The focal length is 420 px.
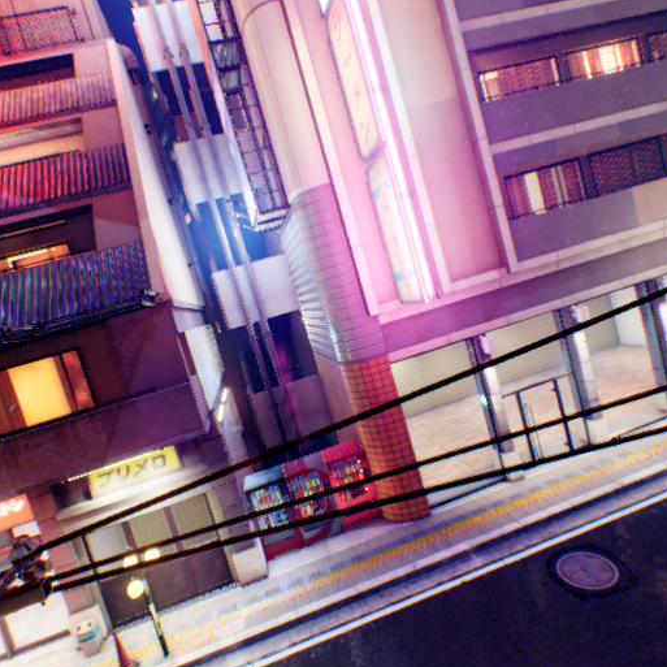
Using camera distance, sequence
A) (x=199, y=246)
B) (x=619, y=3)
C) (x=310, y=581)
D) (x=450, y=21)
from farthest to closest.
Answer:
1. (x=199, y=246)
2. (x=619, y=3)
3. (x=450, y=21)
4. (x=310, y=581)

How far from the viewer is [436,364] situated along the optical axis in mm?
19342

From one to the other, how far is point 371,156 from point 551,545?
958 cm

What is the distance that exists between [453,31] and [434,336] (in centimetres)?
765

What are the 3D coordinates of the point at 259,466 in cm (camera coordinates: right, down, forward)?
(-303, 536, 1669)

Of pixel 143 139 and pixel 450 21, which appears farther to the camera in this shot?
pixel 143 139

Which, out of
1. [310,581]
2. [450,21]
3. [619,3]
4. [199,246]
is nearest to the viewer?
[310,581]

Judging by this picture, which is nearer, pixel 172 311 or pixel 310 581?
pixel 172 311

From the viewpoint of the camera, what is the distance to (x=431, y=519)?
11.1 metres

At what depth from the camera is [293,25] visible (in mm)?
9685

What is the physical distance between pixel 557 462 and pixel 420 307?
6.13 m

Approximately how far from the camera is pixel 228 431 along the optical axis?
41.9 ft

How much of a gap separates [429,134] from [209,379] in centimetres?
902

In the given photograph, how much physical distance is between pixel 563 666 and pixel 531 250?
29.4 ft

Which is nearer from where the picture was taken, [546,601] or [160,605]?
[546,601]

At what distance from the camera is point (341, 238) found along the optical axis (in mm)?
10472

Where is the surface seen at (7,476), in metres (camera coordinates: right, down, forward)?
(-6.78, 2.97, 8.26)

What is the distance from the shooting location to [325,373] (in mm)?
14136

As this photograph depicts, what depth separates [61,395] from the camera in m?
10.2

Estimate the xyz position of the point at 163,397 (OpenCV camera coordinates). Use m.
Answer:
(-3.73, 1.39, 8.88)

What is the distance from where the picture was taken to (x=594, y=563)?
8.68 m

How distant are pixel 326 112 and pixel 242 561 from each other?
11.3 m

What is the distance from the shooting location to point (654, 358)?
523 inches
